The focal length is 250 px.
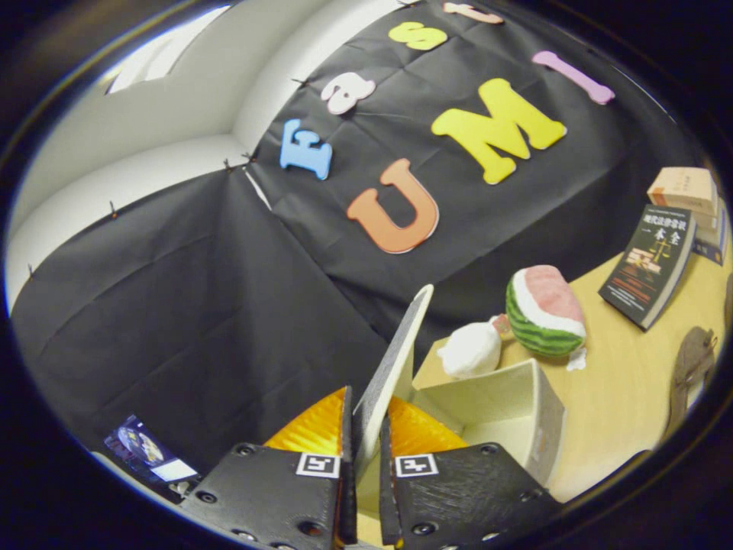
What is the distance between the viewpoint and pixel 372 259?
96.1 cm

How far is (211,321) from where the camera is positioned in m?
0.73

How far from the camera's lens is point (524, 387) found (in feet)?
0.80

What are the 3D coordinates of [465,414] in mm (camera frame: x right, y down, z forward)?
(167, 272, 328)

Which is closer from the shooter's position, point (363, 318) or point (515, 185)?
point (515, 185)

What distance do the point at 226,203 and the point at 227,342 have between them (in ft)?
2.28

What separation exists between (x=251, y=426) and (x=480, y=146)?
1.31m

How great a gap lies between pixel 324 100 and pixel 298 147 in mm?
283

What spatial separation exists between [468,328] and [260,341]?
68.1 cm

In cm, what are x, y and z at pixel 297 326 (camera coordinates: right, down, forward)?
(-25.9, 21.9, 87.6)

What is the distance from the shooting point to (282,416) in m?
0.69

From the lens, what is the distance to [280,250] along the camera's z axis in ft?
3.22

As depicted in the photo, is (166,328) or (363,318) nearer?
(166,328)

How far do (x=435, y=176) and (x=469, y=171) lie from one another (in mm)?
118

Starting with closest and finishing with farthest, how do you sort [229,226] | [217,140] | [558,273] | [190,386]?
[558,273], [190,386], [229,226], [217,140]

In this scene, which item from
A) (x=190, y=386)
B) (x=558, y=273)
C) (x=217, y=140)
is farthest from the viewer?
(x=217, y=140)

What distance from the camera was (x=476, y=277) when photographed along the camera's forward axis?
771 mm

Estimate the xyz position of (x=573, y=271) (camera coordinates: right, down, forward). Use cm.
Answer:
(66.3, -1.7, 57.7)

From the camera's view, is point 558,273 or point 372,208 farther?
point 372,208

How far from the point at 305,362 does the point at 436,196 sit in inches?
31.67

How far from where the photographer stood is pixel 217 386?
25.20 inches

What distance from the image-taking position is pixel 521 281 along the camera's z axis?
47.4 centimetres

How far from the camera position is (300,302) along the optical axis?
92.3 centimetres
